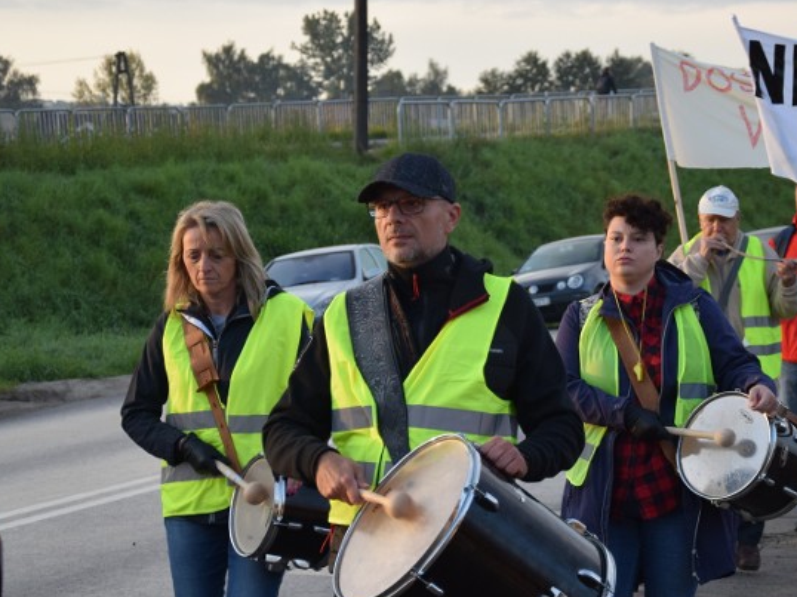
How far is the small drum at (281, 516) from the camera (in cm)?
507.8
